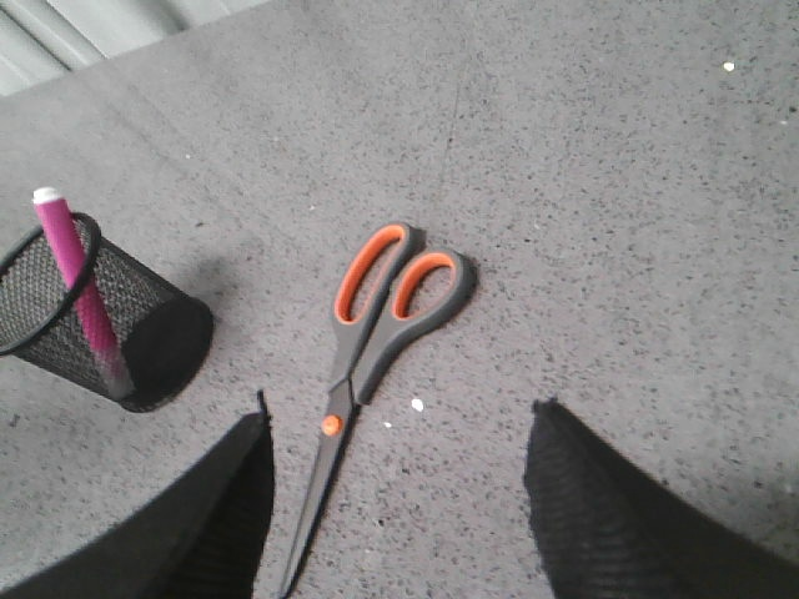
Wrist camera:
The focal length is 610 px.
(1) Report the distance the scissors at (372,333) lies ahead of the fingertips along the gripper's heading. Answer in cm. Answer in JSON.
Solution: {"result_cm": 19.5}
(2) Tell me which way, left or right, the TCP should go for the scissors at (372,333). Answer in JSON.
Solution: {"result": "left"}
